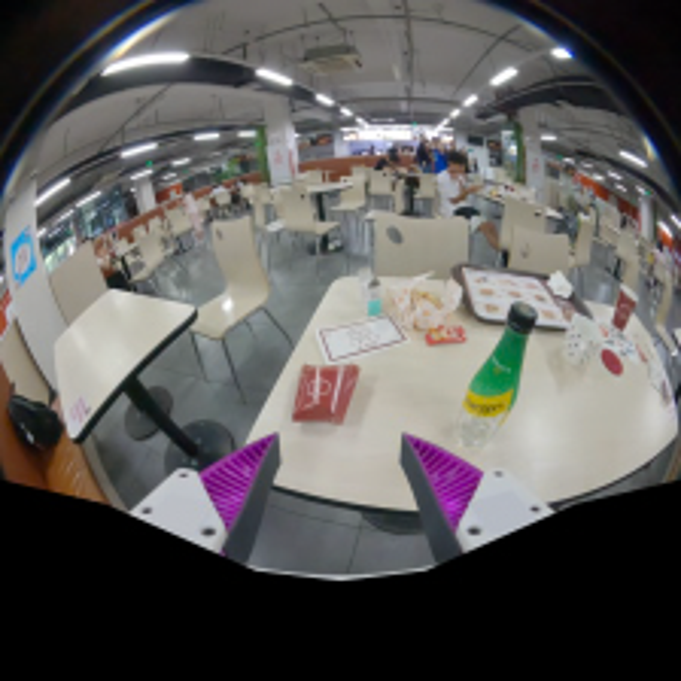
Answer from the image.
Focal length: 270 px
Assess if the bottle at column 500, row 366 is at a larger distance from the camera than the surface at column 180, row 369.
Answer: nope
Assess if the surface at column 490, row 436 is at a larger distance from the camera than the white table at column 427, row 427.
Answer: nope
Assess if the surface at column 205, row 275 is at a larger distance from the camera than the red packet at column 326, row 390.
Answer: yep
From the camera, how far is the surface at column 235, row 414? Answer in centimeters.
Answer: 131.2
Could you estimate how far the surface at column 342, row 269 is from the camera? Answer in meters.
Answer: 2.622
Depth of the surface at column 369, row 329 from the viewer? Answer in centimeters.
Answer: 53.7
